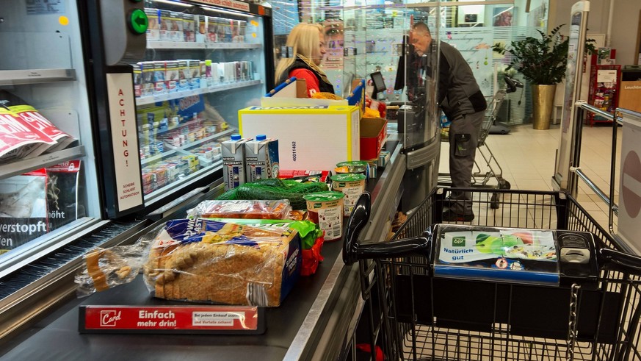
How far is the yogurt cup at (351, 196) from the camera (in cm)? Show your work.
Endpoints: (348, 173), (348, 216)
Real size ≈ 15.2 cm
Apparent size = 216 - 173 = 43 px
Focal length ≈ 540 px
Distance = focal length * real size / apparent size = 540 * 15.2 / 43 = 190.9 cm
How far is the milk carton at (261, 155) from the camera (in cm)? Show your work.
Endpoints: (261, 134), (261, 179)
Real size ≈ 17.3 cm
Apparent size = 179 - 134 = 45 px
Distance = focal length * real size / apparent size = 540 * 17.3 / 45 = 207.6 cm
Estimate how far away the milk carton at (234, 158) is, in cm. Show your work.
Endpoints: (233, 134), (233, 188)
Real size ≈ 21.0 cm
Apparent size = 188 - 134 = 54 px
Distance = focal length * real size / apparent size = 540 * 21.0 / 54 = 210.0 cm
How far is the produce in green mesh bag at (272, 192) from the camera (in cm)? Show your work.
Endpoints: (217, 199), (328, 187)
Real size ≈ 39.0 cm
Apparent size = sqrt((328 - 217)^2 + (199 - 187)^2) = 112 px
Distance = focal length * real size / apparent size = 540 * 39.0 / 112 = 188.0 cm
